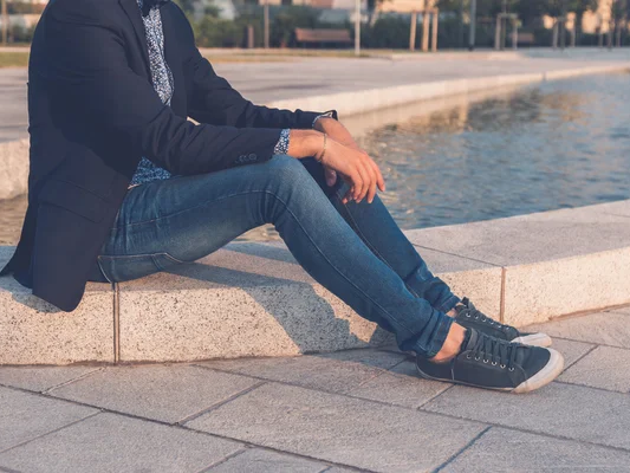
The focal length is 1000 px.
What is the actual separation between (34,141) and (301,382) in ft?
4.37

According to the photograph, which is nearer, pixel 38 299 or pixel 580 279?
pixel 38 299

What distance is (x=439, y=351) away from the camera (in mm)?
3627

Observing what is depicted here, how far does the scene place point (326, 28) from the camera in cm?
4919

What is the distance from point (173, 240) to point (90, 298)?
16.8 inches

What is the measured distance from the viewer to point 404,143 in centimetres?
1168

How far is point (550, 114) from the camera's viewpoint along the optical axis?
1601cm

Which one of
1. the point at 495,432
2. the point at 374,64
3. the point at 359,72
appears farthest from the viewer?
the point at 374,64

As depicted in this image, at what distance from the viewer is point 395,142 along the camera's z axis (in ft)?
38.5

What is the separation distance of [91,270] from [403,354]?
1.33 metres

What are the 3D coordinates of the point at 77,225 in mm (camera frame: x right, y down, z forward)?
(-831, -39, 3484)

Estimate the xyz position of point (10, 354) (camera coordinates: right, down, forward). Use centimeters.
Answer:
(-118, 46, 385)

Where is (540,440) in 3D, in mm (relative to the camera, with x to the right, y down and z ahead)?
(726, 656, 3217)

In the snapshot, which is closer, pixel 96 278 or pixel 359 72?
pixel 96 278

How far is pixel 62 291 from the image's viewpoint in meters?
3.54

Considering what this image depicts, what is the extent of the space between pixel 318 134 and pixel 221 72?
18301 millimetres

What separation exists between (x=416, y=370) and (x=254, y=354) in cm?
67

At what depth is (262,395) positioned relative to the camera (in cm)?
361

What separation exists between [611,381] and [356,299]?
41.4 inches

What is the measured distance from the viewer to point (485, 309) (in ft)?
14.5

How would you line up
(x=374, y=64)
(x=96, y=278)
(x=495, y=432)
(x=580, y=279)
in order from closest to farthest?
(x=495, y=432) → (x=96, y=278) → (x=580, y=279) → (x=374, y=64)

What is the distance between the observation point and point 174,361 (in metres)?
3.98

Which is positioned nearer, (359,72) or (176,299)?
(176,299)
